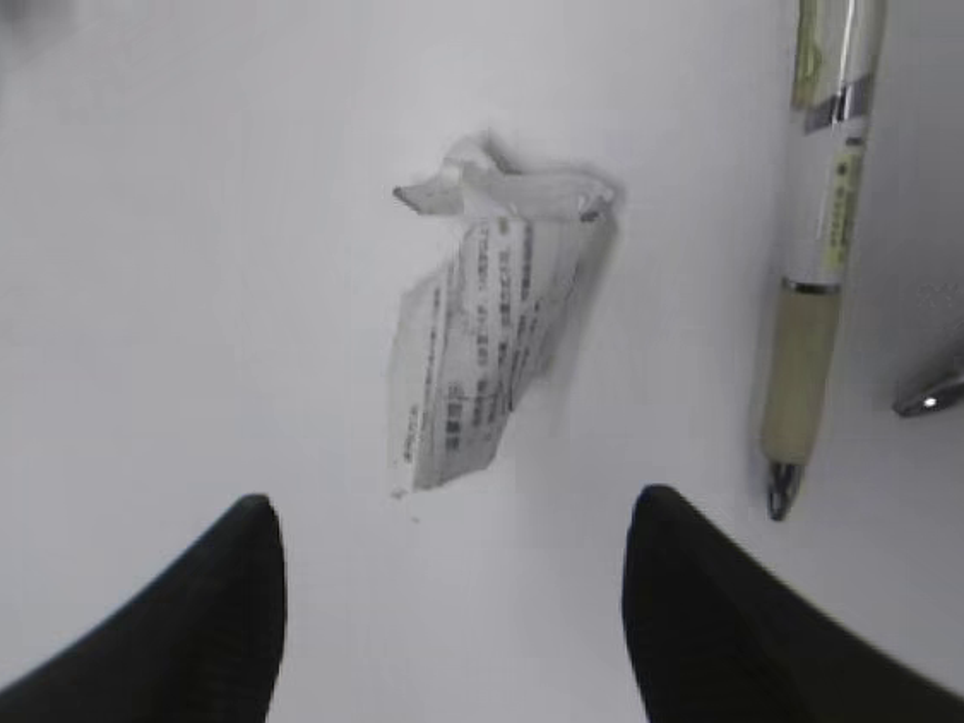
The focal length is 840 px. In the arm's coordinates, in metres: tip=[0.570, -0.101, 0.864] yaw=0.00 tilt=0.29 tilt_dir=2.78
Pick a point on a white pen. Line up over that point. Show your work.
White pen: at (839, 50)
Where the gripper would land: (521, 421)
Gap right in the image ≈ 0.054 m
Gap up in the image ≈ 0.071 m
Image right, in the arm's axes = (cos(yaw), sin(yaw)) = (cos(0.00), sin(0.00)) = (1.000, 0.000)
Image up, in the arm's axes = (-sin(yaw), cos(yaw)) = (0.000, 1.000)
Move = gap right * image right + gap up * image up = 0.054 * (1.000, 0.000) + 0.071 * (0.000, 1.000) = (0.054, 0.071) m
Target = tip + move = (0.570, -0.101) + (0.054, 0.071) = (0.624, -0.030) m
Distance to move = sqrt(0.054^2 + 0.071^2) = 0.089 m
Lined up already (within 0.02 m)? 0.089 >= 0.02, so no
